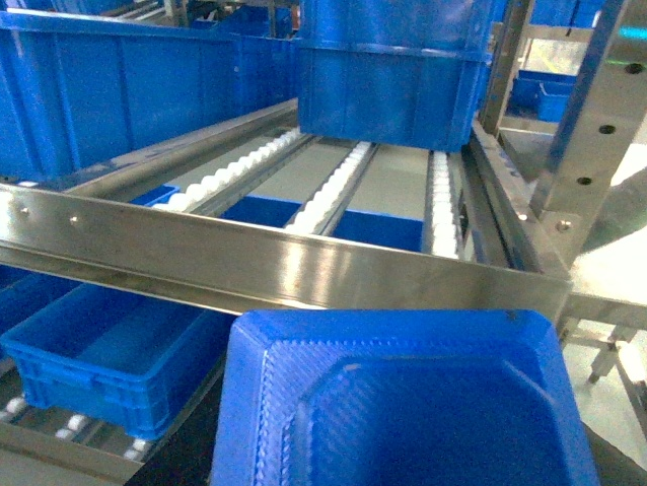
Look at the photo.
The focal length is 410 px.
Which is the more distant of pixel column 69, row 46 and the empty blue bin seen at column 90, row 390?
The empty blue bin seen at column 90, row 390

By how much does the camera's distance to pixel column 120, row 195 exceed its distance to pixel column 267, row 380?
40.6 cm

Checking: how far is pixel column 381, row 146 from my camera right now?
84.4 cm

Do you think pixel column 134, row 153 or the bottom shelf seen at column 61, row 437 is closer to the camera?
Pixel column 134, row 153

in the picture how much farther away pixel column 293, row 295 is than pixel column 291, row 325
28.1 cm

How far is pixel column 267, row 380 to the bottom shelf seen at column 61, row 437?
92.8 cm

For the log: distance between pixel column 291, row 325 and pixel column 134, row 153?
52.3 cm

